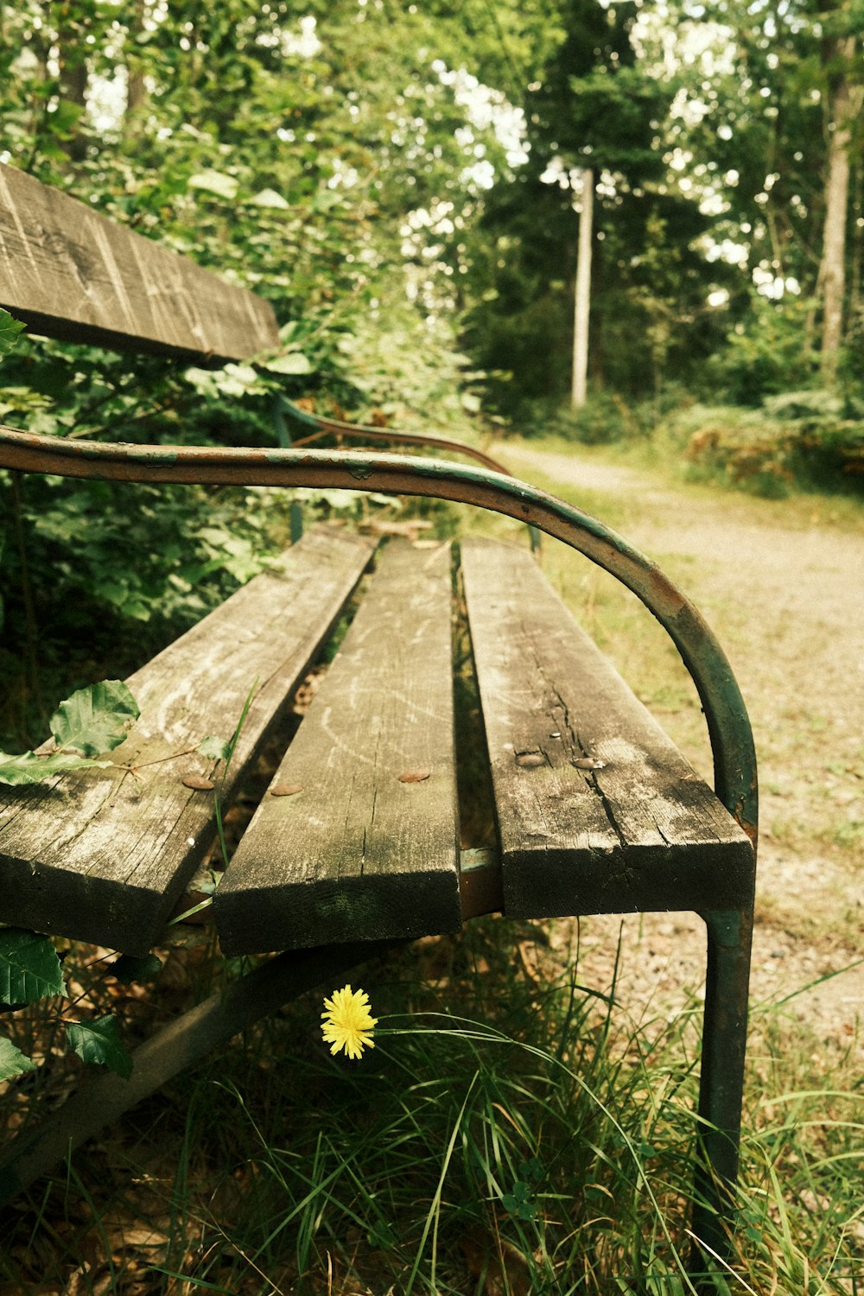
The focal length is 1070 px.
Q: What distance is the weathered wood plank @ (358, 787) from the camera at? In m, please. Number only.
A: 0.852
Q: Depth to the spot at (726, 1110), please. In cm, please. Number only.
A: 83.5
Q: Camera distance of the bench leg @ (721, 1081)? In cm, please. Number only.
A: 83.0
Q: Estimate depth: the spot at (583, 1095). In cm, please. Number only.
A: 93.2
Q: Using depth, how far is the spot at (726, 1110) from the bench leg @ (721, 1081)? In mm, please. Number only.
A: 26
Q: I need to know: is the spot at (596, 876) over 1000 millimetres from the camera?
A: no
